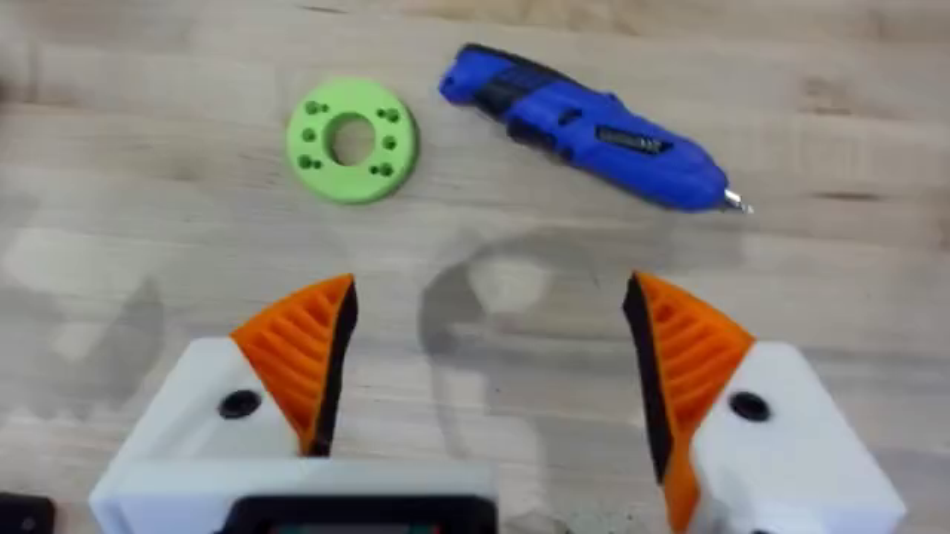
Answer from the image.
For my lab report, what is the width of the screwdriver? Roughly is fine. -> about 51 mm
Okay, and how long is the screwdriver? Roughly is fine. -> about 222 mm
